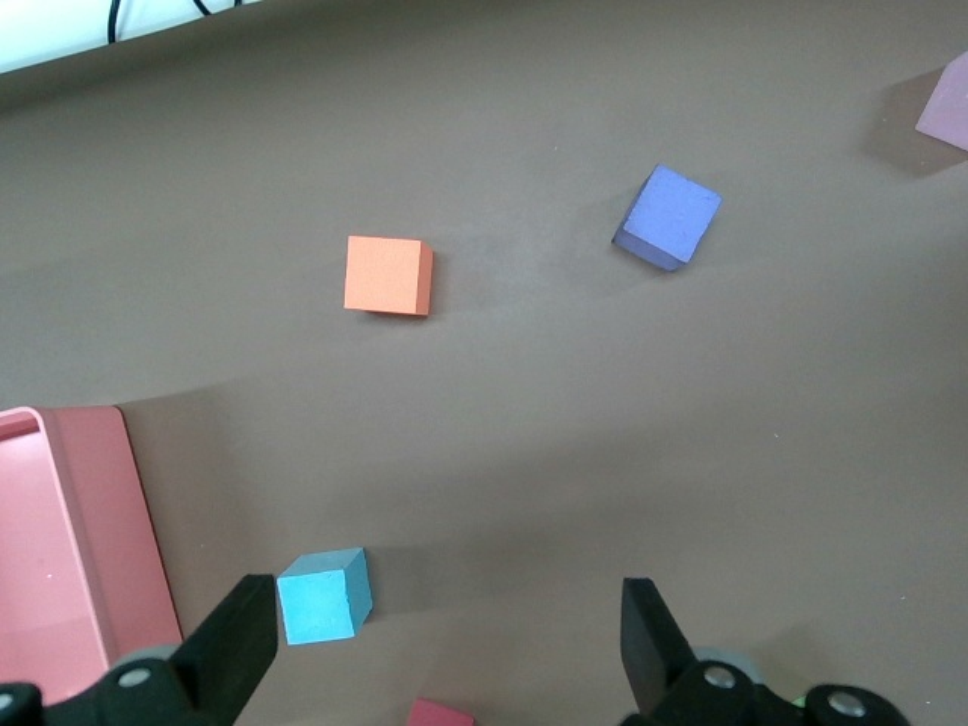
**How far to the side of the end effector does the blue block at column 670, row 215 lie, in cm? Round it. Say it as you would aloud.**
Right fifteen centimetres

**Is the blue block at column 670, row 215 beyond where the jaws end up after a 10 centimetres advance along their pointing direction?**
Yes

